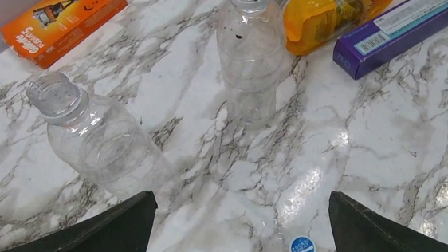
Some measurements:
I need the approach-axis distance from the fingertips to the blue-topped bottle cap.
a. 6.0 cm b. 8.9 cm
a. 6.0 cm
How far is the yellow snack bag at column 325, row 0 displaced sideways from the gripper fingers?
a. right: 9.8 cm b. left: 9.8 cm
a. right: 9.8 cm
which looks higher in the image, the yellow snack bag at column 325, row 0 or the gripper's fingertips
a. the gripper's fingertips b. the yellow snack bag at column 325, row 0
b. the yellow snack bag at column 325, row 0
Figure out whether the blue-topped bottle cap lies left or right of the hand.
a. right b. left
a. right
